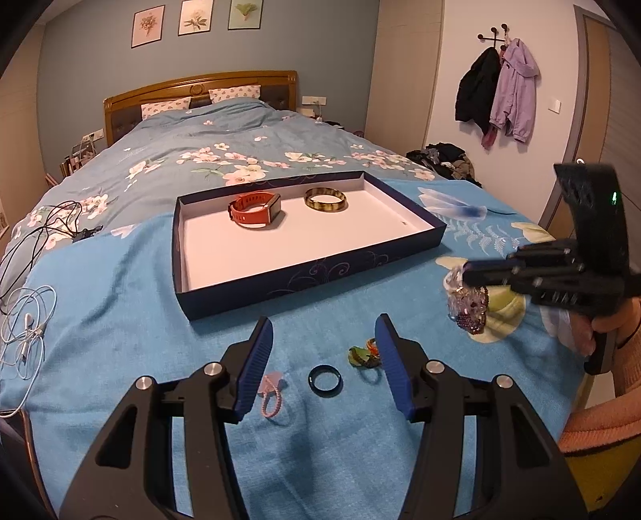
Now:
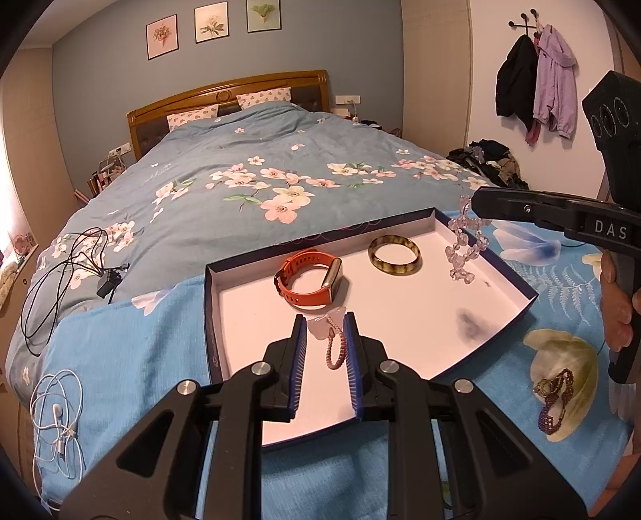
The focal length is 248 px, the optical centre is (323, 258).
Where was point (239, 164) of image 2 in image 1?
[206, 148]
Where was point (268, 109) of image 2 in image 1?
[237, 104]
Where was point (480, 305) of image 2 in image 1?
[395, 235]
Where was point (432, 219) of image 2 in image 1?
[361, 180]
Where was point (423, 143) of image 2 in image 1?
[380, 142]
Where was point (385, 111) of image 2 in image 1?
[350, 113]
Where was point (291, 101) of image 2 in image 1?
[260, 98]
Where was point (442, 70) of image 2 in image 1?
[408, 76]
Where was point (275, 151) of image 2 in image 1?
[240, 140]
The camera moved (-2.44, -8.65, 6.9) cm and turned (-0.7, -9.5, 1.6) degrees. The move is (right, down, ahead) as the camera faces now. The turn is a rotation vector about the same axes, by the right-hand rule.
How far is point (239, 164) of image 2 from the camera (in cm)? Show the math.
Match in image 1: (206, 148)
Lens distortion: too large to triangulate
Estimated depth: about 73.2 cm
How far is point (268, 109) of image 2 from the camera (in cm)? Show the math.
Match in image 1: (237, 104)
Lens distortion: too large to triangulate
Estimated depth: about 156.0 cm
